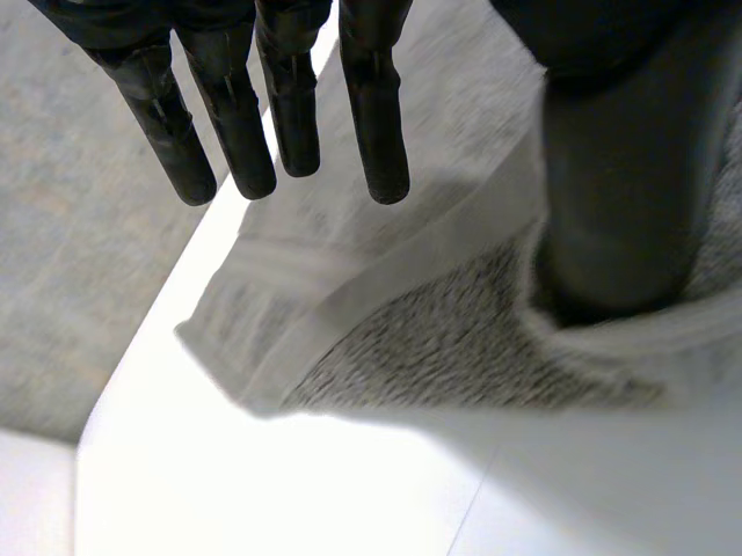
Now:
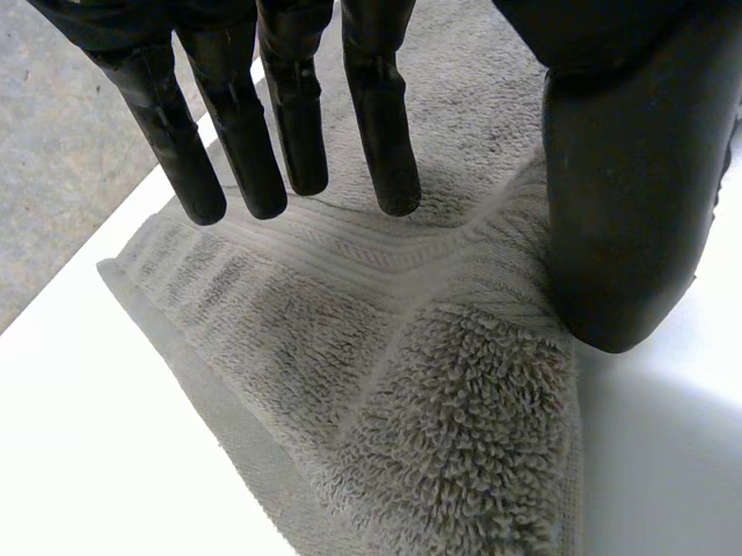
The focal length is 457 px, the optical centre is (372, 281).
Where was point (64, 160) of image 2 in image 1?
[125, 224]
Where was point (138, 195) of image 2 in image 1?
[196, 243]
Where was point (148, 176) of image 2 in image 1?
[201, 223]
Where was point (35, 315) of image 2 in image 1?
[126, 374]
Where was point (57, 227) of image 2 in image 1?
[130, 287]
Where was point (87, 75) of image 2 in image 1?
[131, 140]
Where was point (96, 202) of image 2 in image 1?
[159, 256]
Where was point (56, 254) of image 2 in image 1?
[133, 312]
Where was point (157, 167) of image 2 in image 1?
[208, 212]
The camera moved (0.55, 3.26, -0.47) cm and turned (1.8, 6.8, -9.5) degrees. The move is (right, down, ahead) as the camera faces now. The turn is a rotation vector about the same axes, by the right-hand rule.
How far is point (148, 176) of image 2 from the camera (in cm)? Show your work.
Same point in image 1: (201, 223)
Lens distortion: small
With the camera's turn undone = (201, 223) rotated by (-1.8, -6.8, 9.5) degrees = (149, 202)
Parallax in y = 202 - 176 = 26 px
Pixels from centre = 202 - 281 = -79 px
Depth = (focal length × move down - pixels from centre × move ahead) / parallax = (457 × 3.26 - (-79) × (-0.47)) / 26 = (1489.82 - 37.13) / 26 = 1452.69 / 26 = 55.9 cm
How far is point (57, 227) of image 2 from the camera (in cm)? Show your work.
Same point in image 1: (130, 287)
Lens distortion: small
With the camera's turn undone = (130, 287) rotated by (-1.8, -6.8, 9.5) degrees = (57, 255)
Parallax in y = 255 - 227 = 28 px
Pixels from centre = 255 - 281 = -26 px
Depth = (focal length × move down - pixels from centre × move ahead) / parallax = (457 × 3.26 - (-26) × (-0.47)) / 28 = (1489.82 - 12.22) / 28 = 1477.6 / 28 = 52.8 cm
